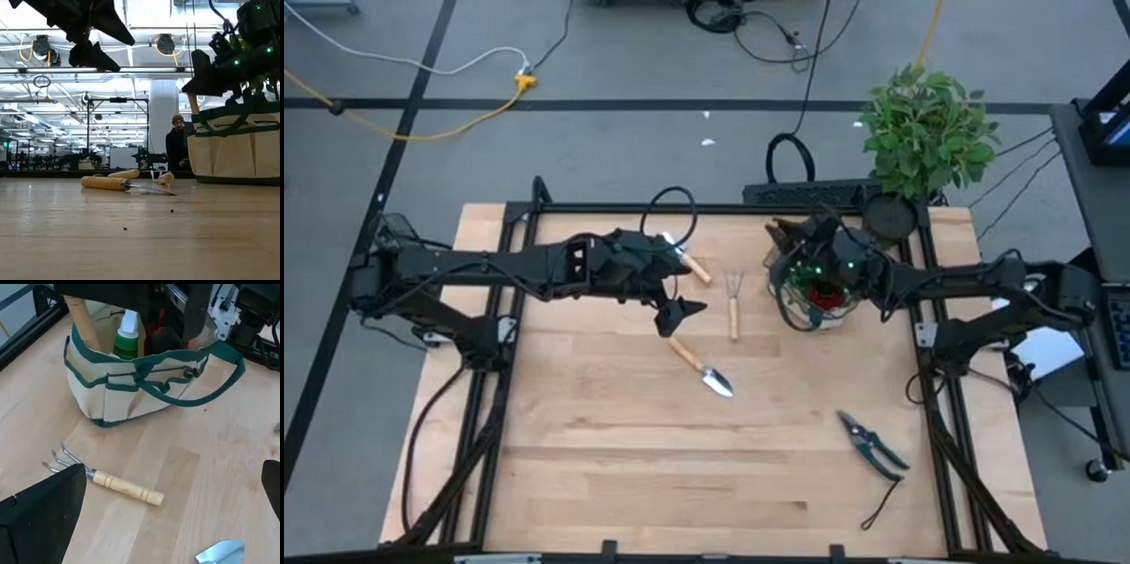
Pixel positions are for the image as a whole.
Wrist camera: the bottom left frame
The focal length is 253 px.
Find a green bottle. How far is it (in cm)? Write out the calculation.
Location: (126, 341)
Endpoints: (116, 333), (137, 335)
Size in pixels = √((137 - 116)² + (335 - 333)²) = 21 px
Real size ≈ 2.7 cm
Depth = focal length · real size / size in pixels = 253 · 2.7 / 21 = 32.5 cm
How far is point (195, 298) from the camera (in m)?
0.178
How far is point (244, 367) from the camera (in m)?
0.290
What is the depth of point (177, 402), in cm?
31.4
